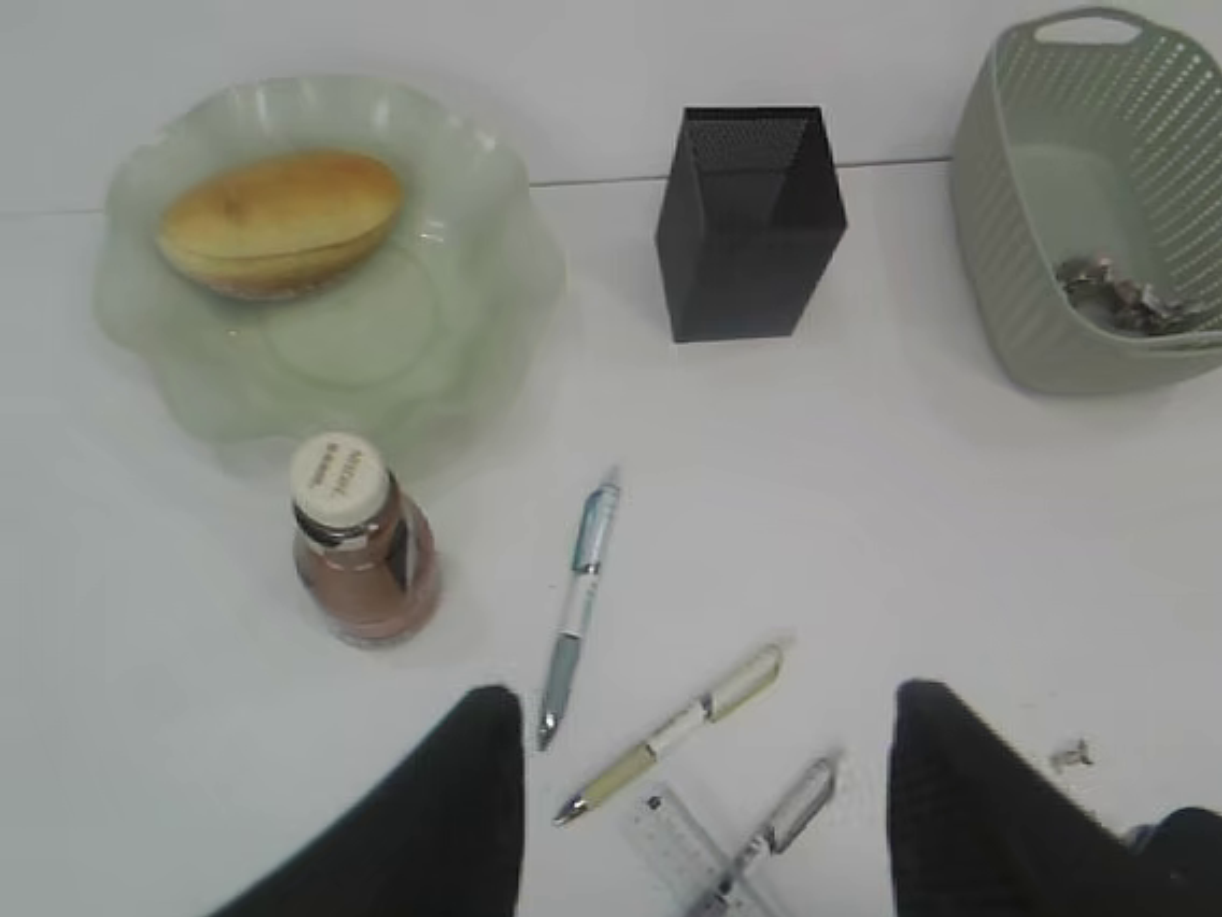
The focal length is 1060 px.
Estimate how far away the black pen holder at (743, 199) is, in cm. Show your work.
Physical size ~ 12.2 cm
Edges: (750, 108), (750, 336)
Apparent size = 336 - 108 = 228 px
Distance = focal length * physical size / apparent size = 1060 * 12.2 / 228 = 56.7 cm
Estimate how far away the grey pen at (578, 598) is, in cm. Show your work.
Physical size ~ 14.8 cm
Edges: (542, 750), (609, 470)
Apparent size = sqrt((609 - 542)**2 + (750 - 470)**2) = 288 px
Distance = focal length * physical size / apparent size = 1060 * 14.8 / 288 = 54.5 cm
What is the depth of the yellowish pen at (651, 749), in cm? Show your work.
Physical size ~ 13.6 cm
Edges: (553, 820), (782, 655)
Apparent size = sqrt((782 - 553)**2 + (820 - 655)**2) = 282 px
Distance = focal length * physical size / apparent size = 1060 * 13.6 / 282 = 51.1 cm
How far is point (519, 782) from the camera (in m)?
0.118
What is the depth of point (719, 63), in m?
0.668
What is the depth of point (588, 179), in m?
0.623
